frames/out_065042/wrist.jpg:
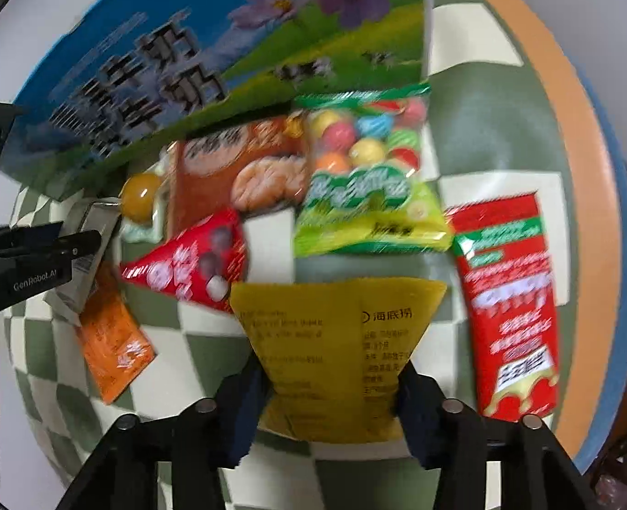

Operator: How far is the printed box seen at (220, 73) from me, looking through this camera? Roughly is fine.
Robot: 14 centimeters
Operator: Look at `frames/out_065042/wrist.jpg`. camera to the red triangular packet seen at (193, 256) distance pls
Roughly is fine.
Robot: 14 centimeters
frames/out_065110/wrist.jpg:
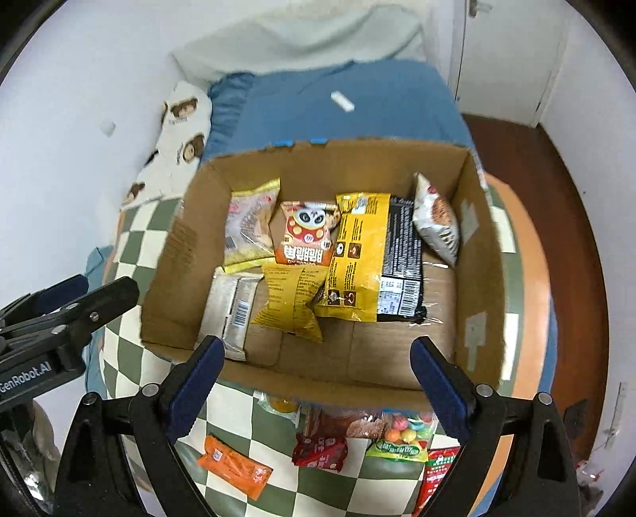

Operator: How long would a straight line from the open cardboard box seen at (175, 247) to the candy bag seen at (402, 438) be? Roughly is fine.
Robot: 34 centimeters
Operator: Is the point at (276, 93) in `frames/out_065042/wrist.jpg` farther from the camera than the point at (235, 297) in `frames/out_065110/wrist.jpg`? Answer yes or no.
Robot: no
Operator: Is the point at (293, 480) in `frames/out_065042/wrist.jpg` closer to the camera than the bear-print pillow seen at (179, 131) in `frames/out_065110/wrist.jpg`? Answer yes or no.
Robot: yes
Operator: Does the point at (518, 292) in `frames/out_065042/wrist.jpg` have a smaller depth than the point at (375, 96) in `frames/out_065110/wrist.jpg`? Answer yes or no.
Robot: yes
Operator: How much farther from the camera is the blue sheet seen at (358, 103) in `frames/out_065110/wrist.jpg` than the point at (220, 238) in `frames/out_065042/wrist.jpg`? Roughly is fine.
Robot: 72 centimeters
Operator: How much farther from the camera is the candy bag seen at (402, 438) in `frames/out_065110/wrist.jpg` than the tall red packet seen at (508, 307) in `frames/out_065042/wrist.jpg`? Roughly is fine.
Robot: 10 centimeters
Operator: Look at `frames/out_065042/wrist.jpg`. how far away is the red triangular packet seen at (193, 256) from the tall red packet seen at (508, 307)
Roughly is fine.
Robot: 16 centimeters
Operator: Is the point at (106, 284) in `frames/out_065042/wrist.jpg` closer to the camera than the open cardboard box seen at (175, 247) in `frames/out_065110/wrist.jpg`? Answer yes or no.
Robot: yes
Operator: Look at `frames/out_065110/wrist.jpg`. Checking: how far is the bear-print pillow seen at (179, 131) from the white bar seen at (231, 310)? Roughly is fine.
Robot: 113 centimeters
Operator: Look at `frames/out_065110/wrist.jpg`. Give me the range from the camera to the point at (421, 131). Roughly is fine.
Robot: 76 centimeters
